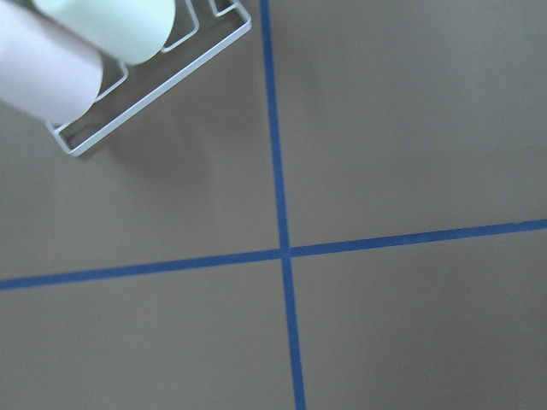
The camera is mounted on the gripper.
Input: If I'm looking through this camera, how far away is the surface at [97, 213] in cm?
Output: 39.8 centimeters
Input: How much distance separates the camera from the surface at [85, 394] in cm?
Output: 37.7 centimeters
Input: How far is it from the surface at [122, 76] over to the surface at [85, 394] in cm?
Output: 31.6 centimeters
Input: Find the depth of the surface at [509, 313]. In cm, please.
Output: 38.7 centimeters
